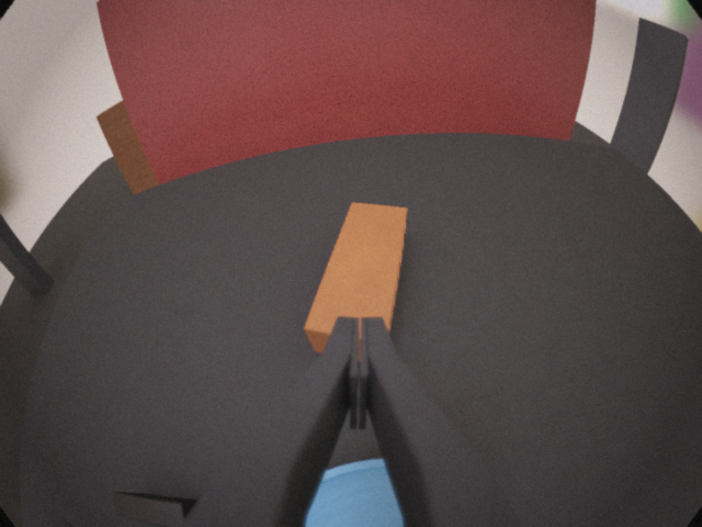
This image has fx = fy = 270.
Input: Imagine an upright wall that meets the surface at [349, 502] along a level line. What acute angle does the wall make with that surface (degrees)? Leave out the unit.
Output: 73
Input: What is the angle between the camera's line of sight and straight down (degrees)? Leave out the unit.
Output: 41
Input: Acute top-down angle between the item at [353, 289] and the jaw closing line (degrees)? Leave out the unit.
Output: 78
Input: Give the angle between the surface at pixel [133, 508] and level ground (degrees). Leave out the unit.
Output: 0
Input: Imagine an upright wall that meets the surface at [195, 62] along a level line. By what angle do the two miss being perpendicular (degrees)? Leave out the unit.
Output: 90
